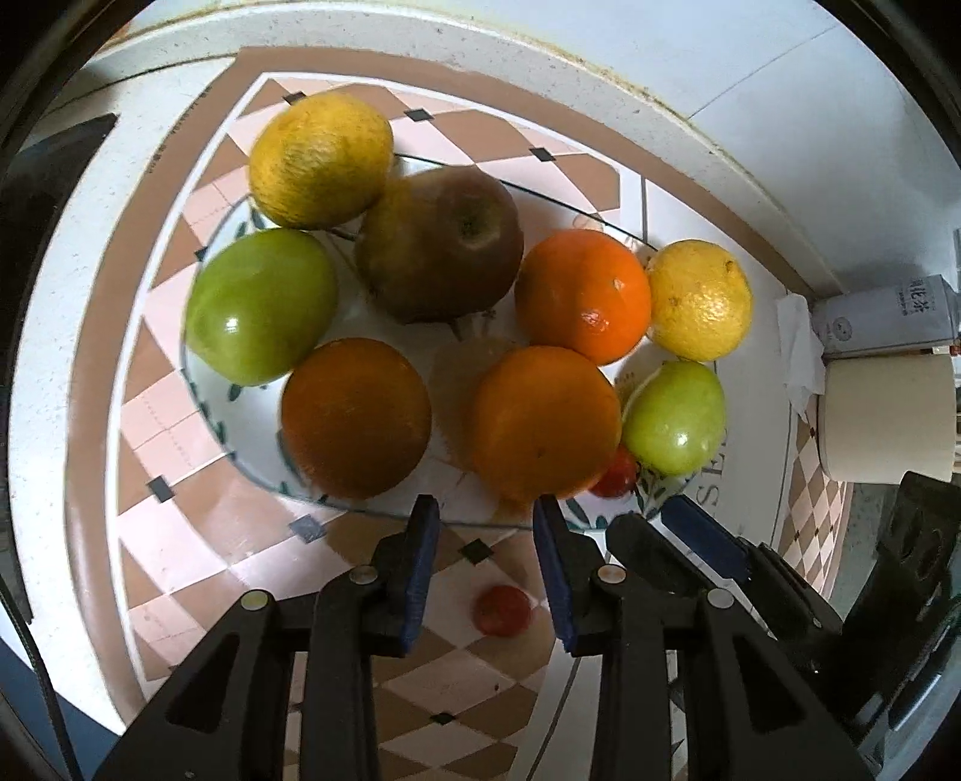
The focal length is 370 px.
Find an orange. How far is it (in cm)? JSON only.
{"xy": [545, 413], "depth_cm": 12.3}
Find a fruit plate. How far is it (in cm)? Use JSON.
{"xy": [448, 354], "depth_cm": 16.5}
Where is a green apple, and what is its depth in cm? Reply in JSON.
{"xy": [262, 304], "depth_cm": 9.6}
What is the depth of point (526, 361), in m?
0.129
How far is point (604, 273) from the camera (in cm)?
13.5
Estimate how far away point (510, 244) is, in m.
0.122
